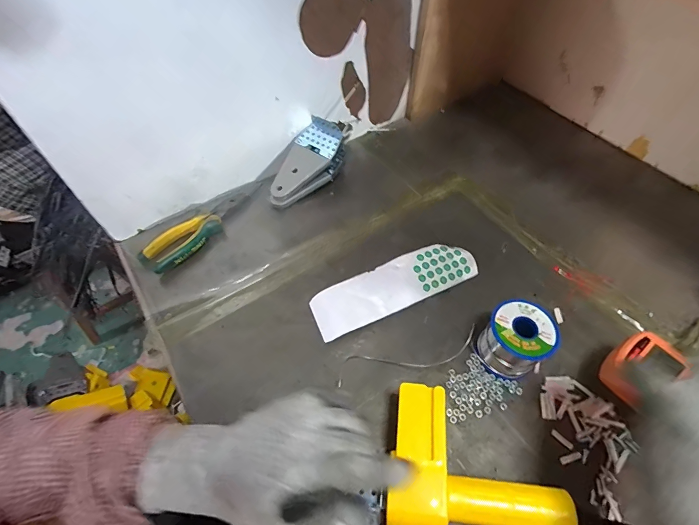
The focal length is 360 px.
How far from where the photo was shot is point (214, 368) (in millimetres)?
397

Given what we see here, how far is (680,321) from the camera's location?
1.421 ft

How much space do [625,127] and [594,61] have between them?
0.123m

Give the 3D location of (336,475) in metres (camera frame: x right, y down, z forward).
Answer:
(-0.008, 0.133, 0.225)

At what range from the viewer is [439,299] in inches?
17.67

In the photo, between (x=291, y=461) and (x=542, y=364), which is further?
(x=542, y=364)

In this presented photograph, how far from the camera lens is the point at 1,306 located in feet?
4.721

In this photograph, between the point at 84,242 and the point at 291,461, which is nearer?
the point at 291,461

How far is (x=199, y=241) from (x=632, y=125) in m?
0.714

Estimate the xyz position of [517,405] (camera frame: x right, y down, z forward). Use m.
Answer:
(0.177, 0.150, 0.378)

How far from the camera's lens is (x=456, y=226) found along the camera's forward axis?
1.717 ft

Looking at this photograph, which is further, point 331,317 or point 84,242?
point 84,242

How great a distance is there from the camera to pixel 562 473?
0.342m

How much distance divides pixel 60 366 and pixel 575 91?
109.3 cm

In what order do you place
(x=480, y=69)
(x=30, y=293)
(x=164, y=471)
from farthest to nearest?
(x=30, y=293) > (x=480, y=69) > (x=164, y=471)

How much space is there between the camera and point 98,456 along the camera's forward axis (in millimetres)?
259

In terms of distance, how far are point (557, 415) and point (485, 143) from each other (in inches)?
18.04

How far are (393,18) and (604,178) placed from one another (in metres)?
0.419

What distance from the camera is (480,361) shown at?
40.5 cm

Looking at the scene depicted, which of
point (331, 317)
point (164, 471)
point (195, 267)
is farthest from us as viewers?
point (195, 267)

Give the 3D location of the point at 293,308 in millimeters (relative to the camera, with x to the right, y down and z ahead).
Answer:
(-69, 57, 439)

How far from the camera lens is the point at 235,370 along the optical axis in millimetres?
396

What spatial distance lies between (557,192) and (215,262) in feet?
1.736
